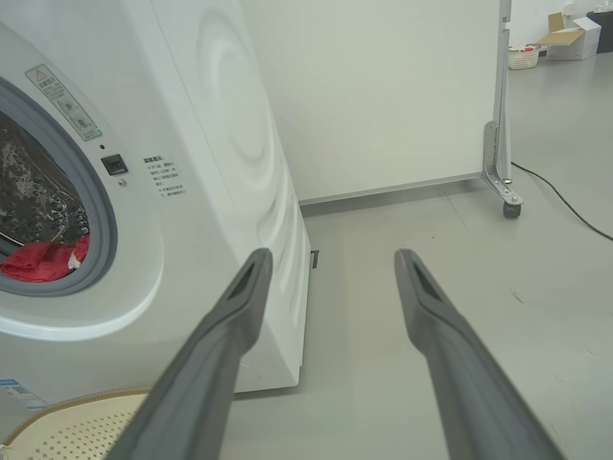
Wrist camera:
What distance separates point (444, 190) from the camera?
106.9 centimeters or so.

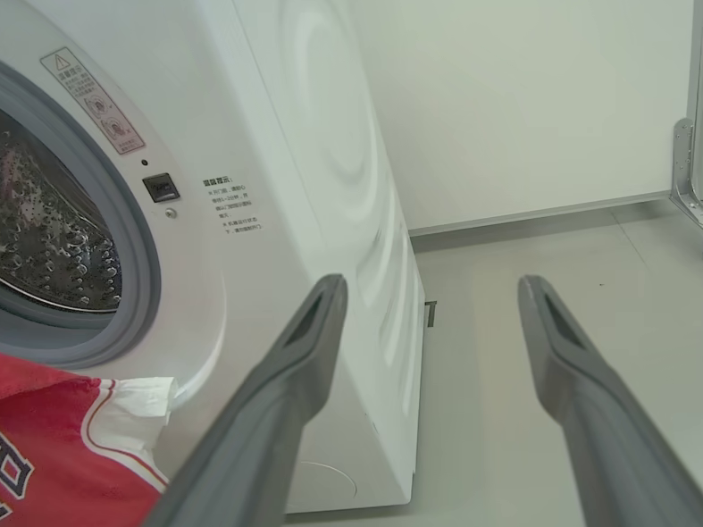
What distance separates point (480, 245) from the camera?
105.0 centimeters or so.

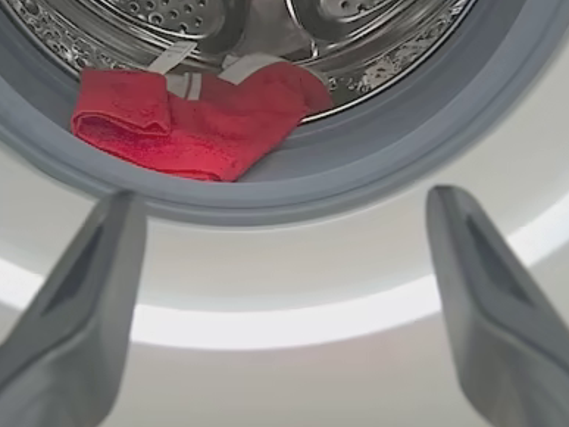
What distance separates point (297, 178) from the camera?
36.9 centimeters or so.

